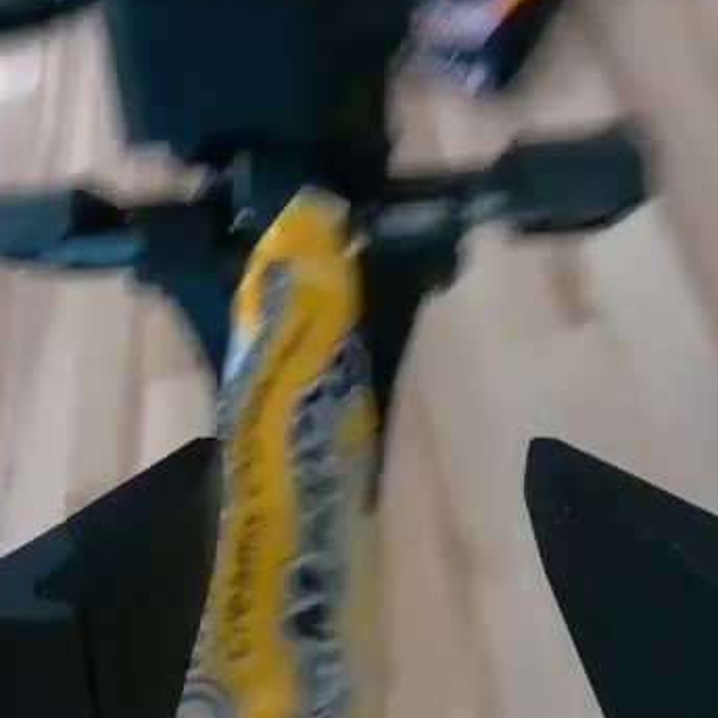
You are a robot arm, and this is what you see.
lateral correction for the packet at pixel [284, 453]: Left: 18 mm
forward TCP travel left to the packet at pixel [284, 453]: 36 mm
